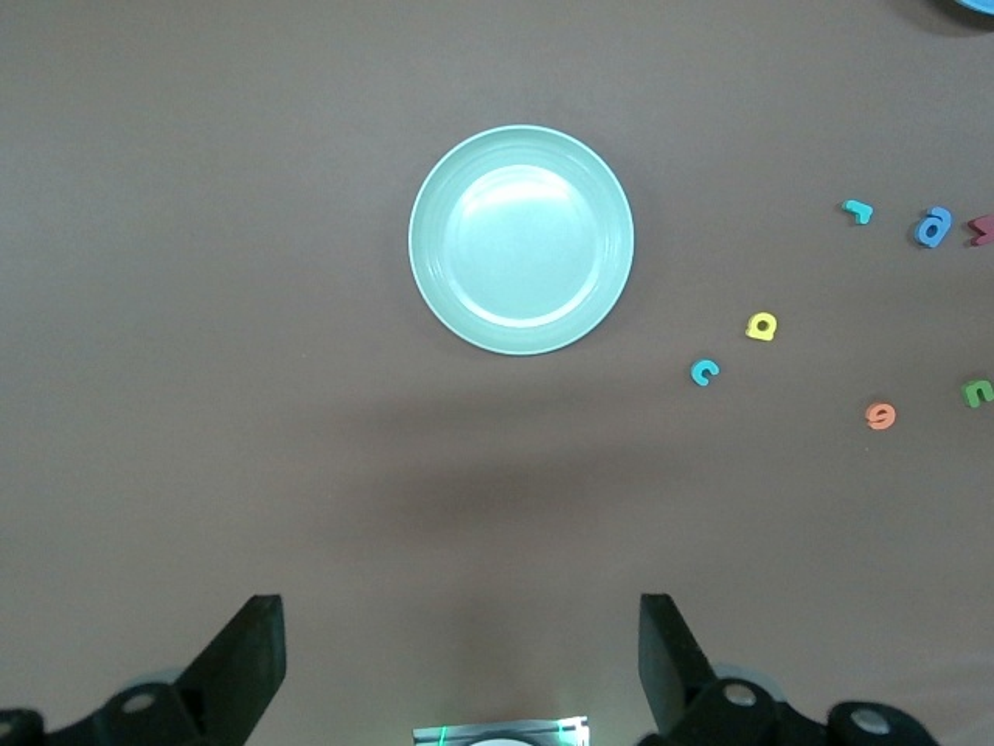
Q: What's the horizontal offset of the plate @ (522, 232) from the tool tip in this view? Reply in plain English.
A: Measured left/right from the fingertips, the plate @ (522, 232) sits 0.028m to the right.
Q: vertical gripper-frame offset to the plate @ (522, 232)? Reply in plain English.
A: Looking through the wrist camera, the vertical separation between the gripper's forward line and the plate @ (522, 232) is 0.161m up.
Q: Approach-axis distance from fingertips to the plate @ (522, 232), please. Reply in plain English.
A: Projected onto the approach axis, the distance from the fingertips to the plate @ (522, 232) comes to 0.394m.
